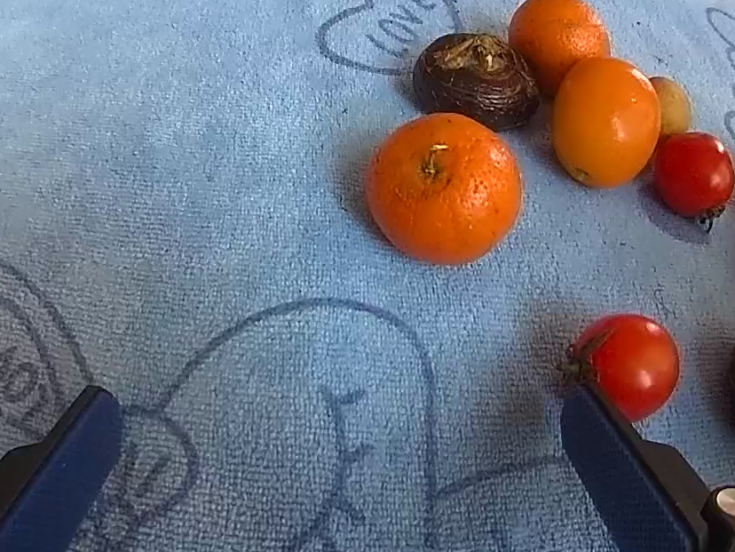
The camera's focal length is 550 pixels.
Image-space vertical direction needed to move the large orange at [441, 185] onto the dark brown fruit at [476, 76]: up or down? up
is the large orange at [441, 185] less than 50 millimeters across yes
